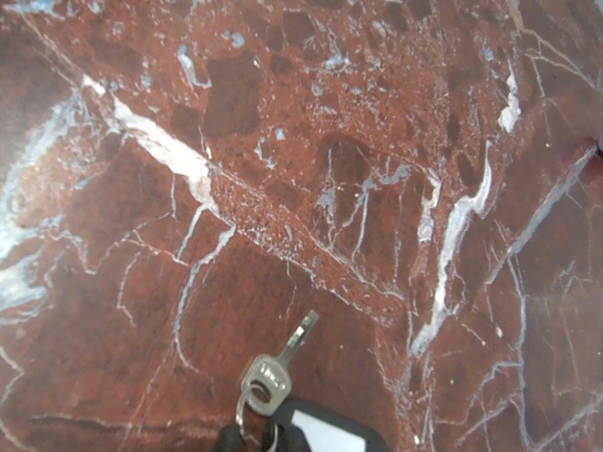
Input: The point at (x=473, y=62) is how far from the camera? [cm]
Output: 22.3 centimeters
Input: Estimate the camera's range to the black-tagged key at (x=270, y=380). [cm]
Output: 10.5 centimeters
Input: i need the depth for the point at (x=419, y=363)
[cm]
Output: 14.0 centimeters
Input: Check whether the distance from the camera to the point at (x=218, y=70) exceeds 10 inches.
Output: no
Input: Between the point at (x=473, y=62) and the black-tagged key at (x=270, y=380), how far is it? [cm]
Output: 20.9 centimeters
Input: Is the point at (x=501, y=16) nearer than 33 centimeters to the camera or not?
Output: yes
